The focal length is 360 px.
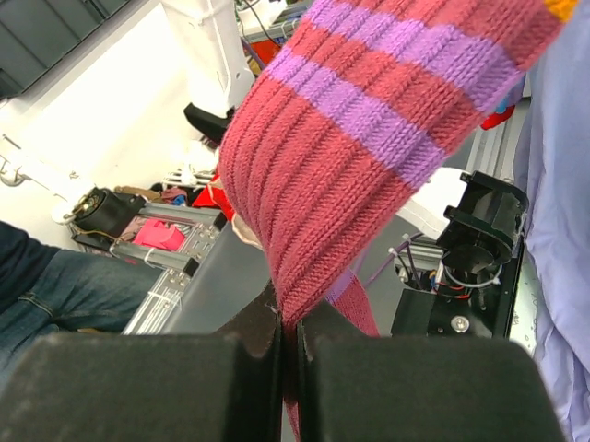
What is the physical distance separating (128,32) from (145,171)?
2.534ft

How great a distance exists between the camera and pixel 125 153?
2.068 meters

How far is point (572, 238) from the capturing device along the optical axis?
39.0 centimetres

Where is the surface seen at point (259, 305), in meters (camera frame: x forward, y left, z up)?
(0.100, 0.010, -0.022)

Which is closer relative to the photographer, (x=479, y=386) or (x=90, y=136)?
(x=479, y=386)

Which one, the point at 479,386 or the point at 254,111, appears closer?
the point at 479,386

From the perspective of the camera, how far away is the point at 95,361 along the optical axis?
33mm

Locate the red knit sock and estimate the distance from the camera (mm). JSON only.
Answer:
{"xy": [350, 138], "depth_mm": 85}

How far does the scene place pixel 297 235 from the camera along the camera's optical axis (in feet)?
0.297

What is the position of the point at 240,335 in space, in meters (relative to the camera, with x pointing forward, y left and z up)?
(0.079, 0.012, -0.024)

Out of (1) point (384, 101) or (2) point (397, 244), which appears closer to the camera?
(1) point (384, 101)

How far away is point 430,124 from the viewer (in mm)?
75

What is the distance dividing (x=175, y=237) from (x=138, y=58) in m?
1.748

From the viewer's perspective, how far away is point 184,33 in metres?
0.338

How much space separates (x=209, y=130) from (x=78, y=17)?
1914 mm

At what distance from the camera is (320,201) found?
0.285 ft

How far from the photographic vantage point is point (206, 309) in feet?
2.021

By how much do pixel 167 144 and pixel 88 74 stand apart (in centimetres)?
56.7
